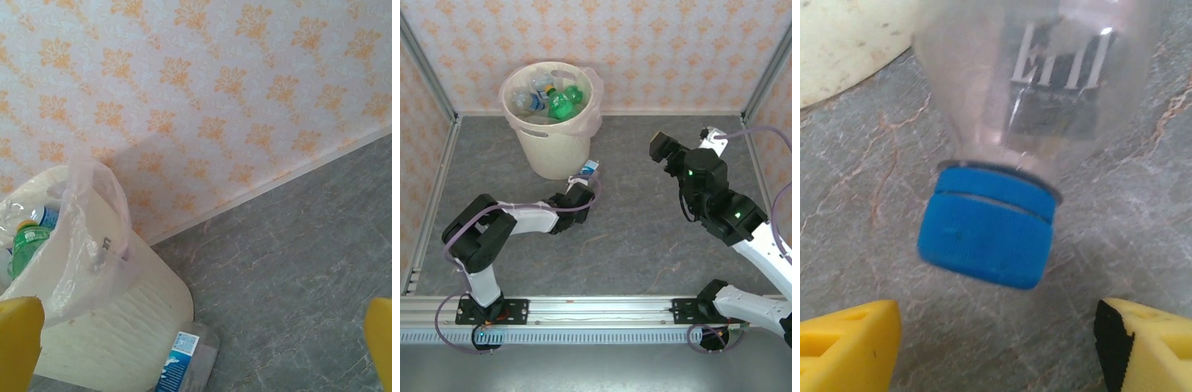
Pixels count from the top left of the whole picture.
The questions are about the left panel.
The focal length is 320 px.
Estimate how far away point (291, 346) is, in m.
0.428
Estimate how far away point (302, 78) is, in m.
0.549
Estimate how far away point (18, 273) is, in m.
0.377
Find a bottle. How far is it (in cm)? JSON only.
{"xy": [185, 363], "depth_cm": 43.3}
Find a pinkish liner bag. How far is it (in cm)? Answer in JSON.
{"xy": [91, 237], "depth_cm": 34.1}
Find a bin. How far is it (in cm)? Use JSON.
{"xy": [115, 327], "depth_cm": 40.2}
